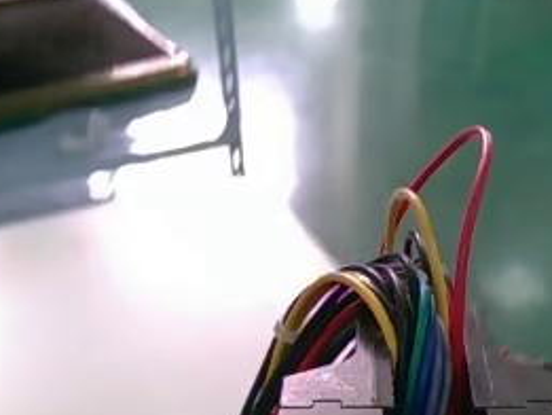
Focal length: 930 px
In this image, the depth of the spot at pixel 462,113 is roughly 259 cm.
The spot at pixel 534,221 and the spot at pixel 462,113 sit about 54 cm from each other.
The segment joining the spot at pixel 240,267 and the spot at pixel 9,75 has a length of 96 cm.
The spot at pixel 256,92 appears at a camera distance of 272 cm.
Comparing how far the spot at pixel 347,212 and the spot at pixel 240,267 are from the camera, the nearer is the spot at pixel 240,267.
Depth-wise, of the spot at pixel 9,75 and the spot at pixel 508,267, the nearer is the spot at pixel 9,75.
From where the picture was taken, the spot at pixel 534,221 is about 214 cm away.
